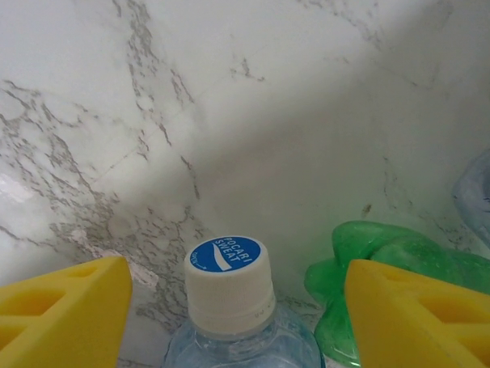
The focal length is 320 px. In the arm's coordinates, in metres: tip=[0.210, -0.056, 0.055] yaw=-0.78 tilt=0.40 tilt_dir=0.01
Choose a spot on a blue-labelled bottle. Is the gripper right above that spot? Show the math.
Blue-labelled bottle: pixel (237, 329)
Spot straight below the gripper: (232, 263)
Error right in the image ≈ 0.001 m
Error up in the image ≈ -0.021 m
Image right, in the arm's axes = (cos(yaw), sin(yaw)) = (cos(-0.78), sin(-0.78)) = (0.711, -0.703)
Image up, in the arm's axes = (-sin(yaw), cos(yaw)) = (0.703, 0.711)
Move = error right × image right + error up × image up = 0.001 × (0.711, -0.703) + (-0.021) × (0.703, 0.711) = (-0.014, -0.016) m
New position = tip + move = (0.210, -0.056) + (-0.014, -0.016) = (0.196, -0.072) m
Distance to move = √((-0.014)² + (-0.016)²) = 0.021 m
Lined up (within 0.02 m)? 0.021 ≥ 0.02, so no
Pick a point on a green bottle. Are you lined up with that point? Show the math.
Green bottle: pixel (403, 248)
Spot straight below the gripper: (232, 263)
Error right in the image ≈ 0.067 m
Error up in the image ≈ -0.004 m
Image right, in the arm's axes = (cos(yaw), sin(yaw)) = (cos(-0.78), sin(-0.78)) = (0.711, -0.703)
Image up, in the arm's axes = (-sin(yaw), cos(yaw)) = (0.703, 0.711)
Move = error right × image right + error up × image up = 0.067 × (0.711, -0.703) + (-0.004) × (0.703, 0.711) = (0.045, -0.050) m
New position = tip + move = (0.210, -0.056) + (0.045, -0.050) = (0.255, -0.106) m
Distance to move = √(0.045² + (-0.050)²) = 0.067 m
Lined up (within 0.02 m)? 0.067 ≥ 0.02, so no
